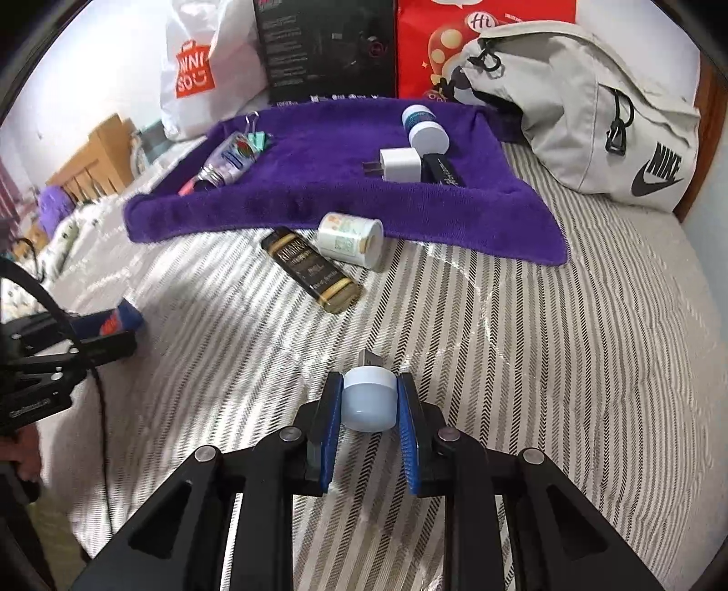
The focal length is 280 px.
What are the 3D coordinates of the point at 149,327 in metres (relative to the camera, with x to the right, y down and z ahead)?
(-0.159, 0.012, 0.157)

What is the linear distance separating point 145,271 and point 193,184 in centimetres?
9.2

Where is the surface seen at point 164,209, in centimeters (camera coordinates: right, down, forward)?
(-17.9, -8.7, 18.5)

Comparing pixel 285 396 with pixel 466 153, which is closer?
pixel 285 396

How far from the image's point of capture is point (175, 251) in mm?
199

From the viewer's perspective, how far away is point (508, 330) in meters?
0.14

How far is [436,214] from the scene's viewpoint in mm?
160

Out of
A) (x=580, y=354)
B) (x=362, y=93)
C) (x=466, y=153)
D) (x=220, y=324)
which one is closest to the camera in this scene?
(x=580, y=354)

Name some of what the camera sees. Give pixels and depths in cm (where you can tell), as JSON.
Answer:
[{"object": "purple towel", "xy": [318, 200], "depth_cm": 16.8}, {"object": "grey backpack", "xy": [582, 113]}, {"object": "black-and-gold tube", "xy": [314, 270], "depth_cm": 15.9}, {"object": "white bottle", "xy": [350, 239], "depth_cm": 15.0}, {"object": "usb night light", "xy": [367, 402], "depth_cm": 10.4}]

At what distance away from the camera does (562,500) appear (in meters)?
0.05

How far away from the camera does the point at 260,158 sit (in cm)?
26.1

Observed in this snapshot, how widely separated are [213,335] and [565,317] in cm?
21.5

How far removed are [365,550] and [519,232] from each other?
0.19 meters

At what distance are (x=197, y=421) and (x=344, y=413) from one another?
0.09m

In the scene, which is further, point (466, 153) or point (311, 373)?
point (466, 153)

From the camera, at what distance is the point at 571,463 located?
0.10 meters

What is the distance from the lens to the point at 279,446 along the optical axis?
0.235 feet

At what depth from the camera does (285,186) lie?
6.51 inches
